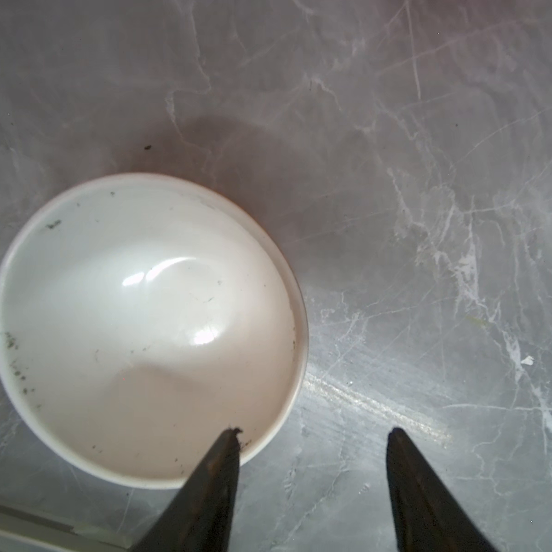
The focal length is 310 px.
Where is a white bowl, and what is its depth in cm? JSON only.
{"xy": [146, 325], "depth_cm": 16.5}
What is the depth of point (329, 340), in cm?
17.9
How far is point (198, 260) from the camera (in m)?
0.160
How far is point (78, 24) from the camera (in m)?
0.147
